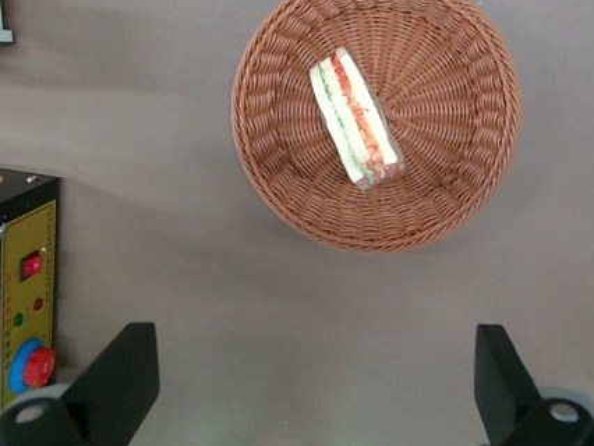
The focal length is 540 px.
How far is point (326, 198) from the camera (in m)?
0.61
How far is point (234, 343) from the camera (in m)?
0.67
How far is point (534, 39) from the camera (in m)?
0.59
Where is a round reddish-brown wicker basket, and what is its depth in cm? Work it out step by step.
Location: (455, 96)
Opposite edges: (232, 109), (520, 109)
Apparent span = 520 - 232 = 288 px
Real span ≈ 29.3 cm
Depth = focal length × real span / apparent span = 540 × 29.3 / 288 = 54.9 cm
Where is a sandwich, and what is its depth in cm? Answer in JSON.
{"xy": [357, 117], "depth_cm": 51.1}
